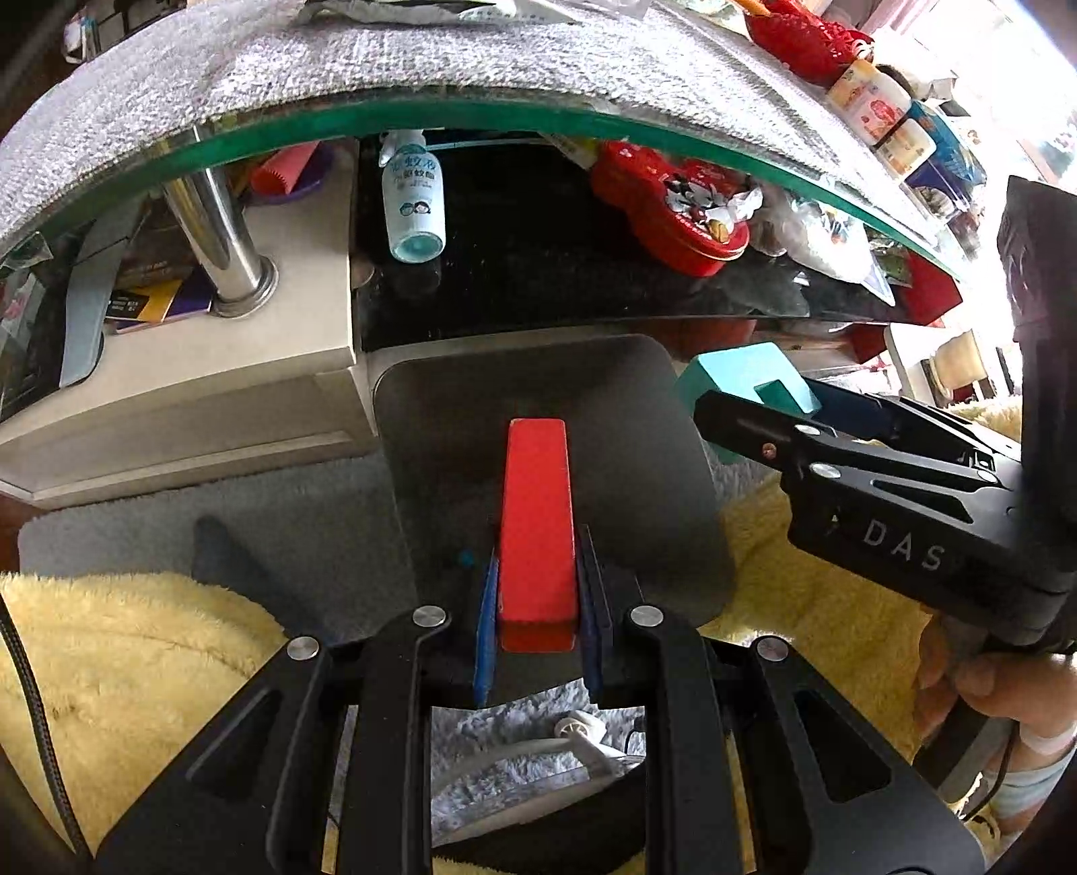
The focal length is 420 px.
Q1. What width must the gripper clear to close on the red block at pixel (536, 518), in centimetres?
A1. 2.0 cm.

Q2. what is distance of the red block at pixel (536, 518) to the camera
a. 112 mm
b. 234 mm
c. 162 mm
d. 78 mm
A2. a

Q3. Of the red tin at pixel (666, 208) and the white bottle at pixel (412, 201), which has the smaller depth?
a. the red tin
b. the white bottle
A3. b

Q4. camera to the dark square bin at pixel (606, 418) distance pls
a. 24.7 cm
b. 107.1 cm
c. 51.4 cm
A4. a

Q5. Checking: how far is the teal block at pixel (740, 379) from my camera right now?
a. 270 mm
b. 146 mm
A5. b

